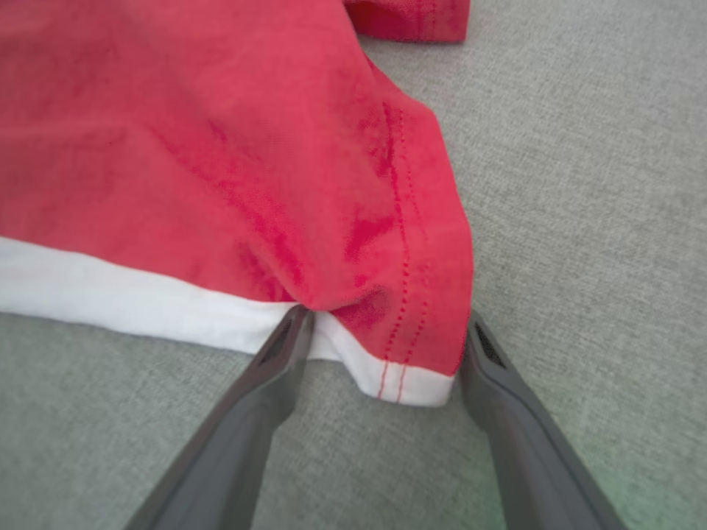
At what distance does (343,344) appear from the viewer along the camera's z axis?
9.1 centimetres

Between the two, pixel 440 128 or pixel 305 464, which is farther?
pixel 440 128

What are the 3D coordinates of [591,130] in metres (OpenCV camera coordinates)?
(0.077, -0.044, 0.110)

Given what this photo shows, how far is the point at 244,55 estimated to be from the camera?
0.329 feet

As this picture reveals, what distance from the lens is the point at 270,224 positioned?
0.104 metres

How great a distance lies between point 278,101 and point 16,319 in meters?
0.106

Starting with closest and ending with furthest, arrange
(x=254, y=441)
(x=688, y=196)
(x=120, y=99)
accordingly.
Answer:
1. (x=254, y=441)
2. (x=688, y=196)
3. (x=120, y=99)

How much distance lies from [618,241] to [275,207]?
0.311ft

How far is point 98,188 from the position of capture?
12.0cm

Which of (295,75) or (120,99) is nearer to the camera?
(295,75)

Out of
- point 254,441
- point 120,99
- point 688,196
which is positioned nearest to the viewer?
point 254,441

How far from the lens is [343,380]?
0.296 feet

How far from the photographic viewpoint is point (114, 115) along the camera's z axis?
0.411ft

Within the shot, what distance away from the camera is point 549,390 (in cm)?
8.1

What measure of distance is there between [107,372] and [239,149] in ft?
0.239

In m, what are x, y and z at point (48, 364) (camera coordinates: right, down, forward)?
(-0.089, 0.029, 0.111)

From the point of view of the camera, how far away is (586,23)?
0.139 meters

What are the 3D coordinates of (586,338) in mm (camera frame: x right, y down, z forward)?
(57, 18, 83)

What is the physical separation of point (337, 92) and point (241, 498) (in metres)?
0.090

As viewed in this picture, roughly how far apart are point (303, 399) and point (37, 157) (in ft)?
0.382

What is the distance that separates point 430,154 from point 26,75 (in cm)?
14.1

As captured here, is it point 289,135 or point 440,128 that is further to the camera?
point 440,128

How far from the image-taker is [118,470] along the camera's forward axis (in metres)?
0.097
